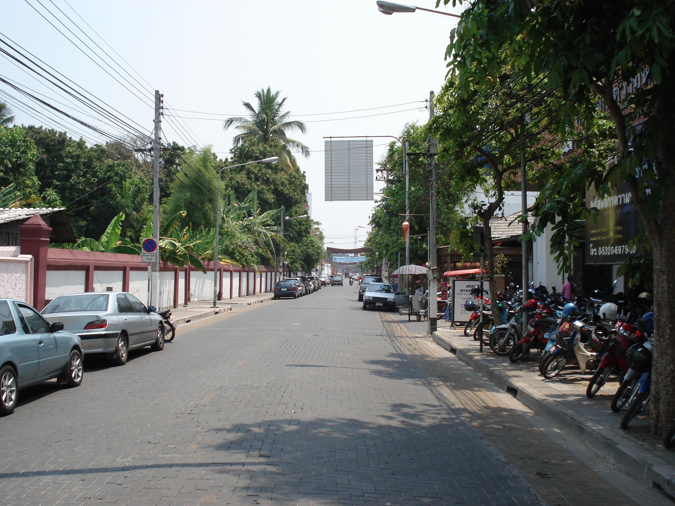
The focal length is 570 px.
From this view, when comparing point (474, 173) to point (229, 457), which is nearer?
point (229, 457)

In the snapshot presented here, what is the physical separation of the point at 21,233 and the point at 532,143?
44.0 feet

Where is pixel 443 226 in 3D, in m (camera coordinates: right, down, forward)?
(5.99, -1.48, 31.91)

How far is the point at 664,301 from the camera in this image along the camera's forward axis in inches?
237

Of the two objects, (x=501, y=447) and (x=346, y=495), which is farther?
(x=501, y=447)

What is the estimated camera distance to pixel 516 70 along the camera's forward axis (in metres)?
8.55

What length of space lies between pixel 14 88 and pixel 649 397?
12.8 meters

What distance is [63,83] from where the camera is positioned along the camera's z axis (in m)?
13.4

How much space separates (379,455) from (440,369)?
20.9ft

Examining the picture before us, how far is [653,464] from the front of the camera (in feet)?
17.2

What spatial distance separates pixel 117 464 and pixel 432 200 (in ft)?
47.5

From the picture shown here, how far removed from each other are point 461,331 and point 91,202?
1154 inches

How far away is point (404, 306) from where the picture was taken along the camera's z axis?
35.9m

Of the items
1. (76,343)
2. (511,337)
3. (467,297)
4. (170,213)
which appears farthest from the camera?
(170,213)

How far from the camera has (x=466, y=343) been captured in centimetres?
1526

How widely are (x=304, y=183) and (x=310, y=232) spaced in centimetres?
1487

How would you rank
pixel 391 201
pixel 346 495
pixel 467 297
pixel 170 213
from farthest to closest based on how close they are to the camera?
1. pixel 170 213
2. pixel 391 201
3. pixel 467 297
4. pixel 346 495

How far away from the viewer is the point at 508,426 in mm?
7250

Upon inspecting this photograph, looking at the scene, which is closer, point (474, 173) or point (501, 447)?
point (501, 447)

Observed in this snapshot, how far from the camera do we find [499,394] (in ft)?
30.7

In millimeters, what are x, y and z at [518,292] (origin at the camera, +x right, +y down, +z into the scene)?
(5590, 1225, 17453)

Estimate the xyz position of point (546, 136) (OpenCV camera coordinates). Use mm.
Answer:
(6608, -3673, 17844)

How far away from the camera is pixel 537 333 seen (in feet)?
38.1
